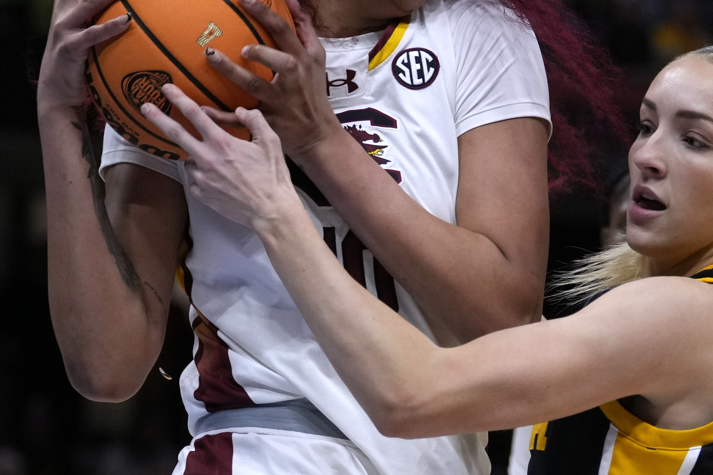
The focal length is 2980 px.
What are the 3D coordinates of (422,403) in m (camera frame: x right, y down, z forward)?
(0.09, 0.23, 4.08)

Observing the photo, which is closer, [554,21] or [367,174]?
[367,174]

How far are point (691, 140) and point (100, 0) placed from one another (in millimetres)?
940

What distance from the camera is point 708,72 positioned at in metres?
4.73

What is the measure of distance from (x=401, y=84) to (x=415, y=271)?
1.85 feet

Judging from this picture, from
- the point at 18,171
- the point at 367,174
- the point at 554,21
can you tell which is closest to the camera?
the point at 367,174

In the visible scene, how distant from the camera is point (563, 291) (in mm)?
5655

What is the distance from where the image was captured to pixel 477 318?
450 centimetres

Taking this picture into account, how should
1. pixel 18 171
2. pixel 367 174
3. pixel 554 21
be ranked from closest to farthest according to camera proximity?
1. pixel 367 174
2. pixel 554 21
3. pixel 18 171

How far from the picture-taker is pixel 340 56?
16.1ft

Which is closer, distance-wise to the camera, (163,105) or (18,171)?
(163,105)

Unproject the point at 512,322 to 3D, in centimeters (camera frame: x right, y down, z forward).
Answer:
(24, 13, 460)

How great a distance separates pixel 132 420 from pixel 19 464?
16.8 ft

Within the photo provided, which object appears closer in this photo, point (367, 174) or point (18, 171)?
point (367, 174)

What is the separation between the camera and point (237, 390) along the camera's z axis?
15.4 ft

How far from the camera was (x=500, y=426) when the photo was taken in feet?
13.6

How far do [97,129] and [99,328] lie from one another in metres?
0.51

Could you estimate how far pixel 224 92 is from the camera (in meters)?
4.43

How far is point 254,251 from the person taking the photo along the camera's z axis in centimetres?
473

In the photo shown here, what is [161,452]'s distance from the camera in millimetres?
20305

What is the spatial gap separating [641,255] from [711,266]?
39cm

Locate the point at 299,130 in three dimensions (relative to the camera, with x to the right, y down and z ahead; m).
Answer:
(-0.09, -0.16, 4.42)

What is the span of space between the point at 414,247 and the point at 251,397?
464 millimetres
